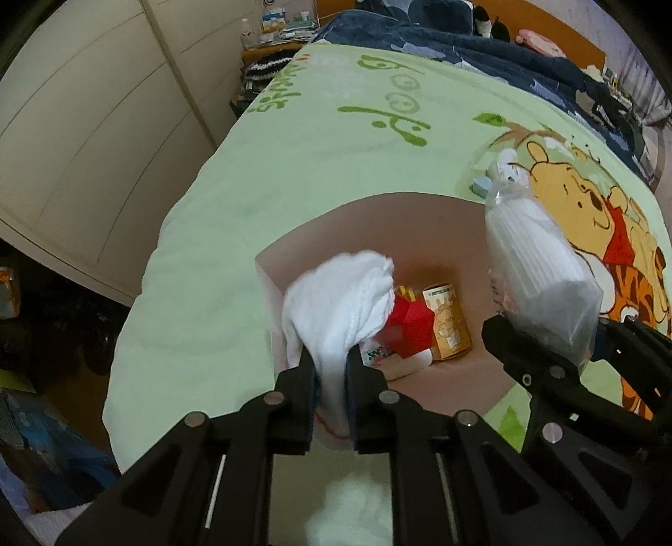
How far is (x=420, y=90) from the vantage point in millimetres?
482

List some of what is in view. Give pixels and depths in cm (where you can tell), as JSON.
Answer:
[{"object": "green cartoon blanket", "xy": [261, 168], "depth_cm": 40.5}, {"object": "red carton-shaped toy", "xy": [410, 325], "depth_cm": 24.5}, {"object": "tan printed cylinder", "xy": [447, 321], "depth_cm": 26.0}, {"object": "small floral packet", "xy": [380, 355], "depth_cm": 28.2}, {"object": "open pinkish box", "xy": [378, 218]}, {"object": "white cloth", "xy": [336, 294], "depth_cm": 11.7}]

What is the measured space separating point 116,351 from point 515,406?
605mm

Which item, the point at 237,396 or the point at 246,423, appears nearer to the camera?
the point at 246,423

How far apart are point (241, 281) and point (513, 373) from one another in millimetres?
320

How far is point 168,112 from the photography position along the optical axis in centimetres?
75.2

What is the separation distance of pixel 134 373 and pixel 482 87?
1.045 meters

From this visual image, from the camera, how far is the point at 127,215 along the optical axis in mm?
730

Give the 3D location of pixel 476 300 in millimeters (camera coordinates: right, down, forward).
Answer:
(150, 20, 234)

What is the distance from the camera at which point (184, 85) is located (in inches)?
29.56

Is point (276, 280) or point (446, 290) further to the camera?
point (446, 290)

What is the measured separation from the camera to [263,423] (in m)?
0.067

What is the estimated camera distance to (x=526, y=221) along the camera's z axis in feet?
0.227

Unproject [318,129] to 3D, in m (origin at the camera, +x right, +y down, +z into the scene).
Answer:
(-0.020, -0.287, 0.429)

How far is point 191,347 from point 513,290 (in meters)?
0.352

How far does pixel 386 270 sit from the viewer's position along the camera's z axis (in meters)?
0.133

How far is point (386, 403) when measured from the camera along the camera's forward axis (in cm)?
7.4

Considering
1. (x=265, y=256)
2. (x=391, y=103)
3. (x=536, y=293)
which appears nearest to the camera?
(x=536, y=293)
